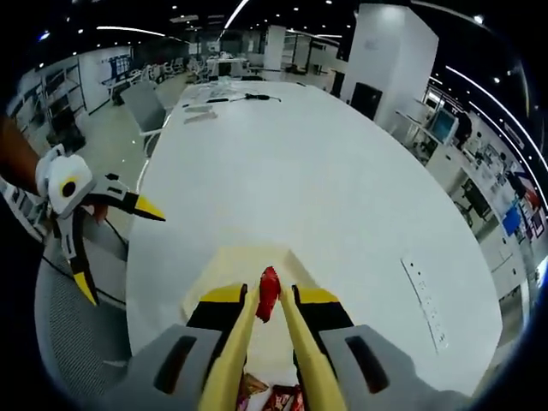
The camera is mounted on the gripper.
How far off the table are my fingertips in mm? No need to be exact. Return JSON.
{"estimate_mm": 170}

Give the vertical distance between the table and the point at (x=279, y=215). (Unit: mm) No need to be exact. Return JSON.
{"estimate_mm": 0}

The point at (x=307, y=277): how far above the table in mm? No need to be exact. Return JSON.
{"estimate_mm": 29}

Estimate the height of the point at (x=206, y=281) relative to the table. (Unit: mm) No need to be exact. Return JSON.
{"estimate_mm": 22}

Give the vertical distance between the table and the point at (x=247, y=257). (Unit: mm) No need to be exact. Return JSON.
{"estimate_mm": 16}

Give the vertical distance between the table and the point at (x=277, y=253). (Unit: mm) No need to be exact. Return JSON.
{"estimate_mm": 25}

